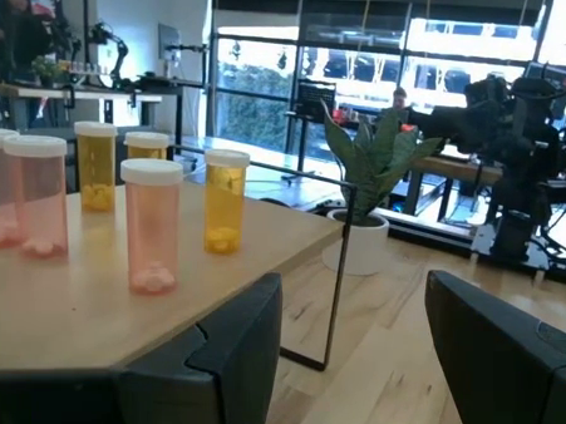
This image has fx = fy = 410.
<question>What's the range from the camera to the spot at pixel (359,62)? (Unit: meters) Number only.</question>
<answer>4.20</answer>
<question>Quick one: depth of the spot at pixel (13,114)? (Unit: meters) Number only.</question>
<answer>2.97</answer>
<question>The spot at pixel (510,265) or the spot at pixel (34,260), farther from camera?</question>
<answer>spot at pixel (510,265)</answer>
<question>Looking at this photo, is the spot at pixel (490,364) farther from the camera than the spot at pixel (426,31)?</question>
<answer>Nope.</answer>
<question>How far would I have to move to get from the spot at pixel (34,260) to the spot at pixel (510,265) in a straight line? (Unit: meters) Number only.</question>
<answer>0.69</answer>
